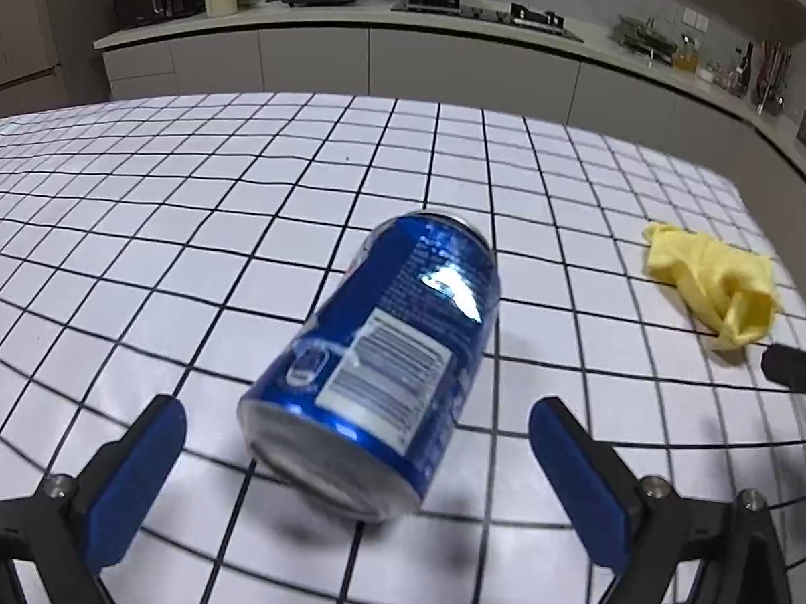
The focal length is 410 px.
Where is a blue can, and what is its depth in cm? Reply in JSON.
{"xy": [356, 410], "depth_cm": 9.7}
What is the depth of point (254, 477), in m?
0.138
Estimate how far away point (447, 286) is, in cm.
12.7
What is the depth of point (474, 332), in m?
0.125
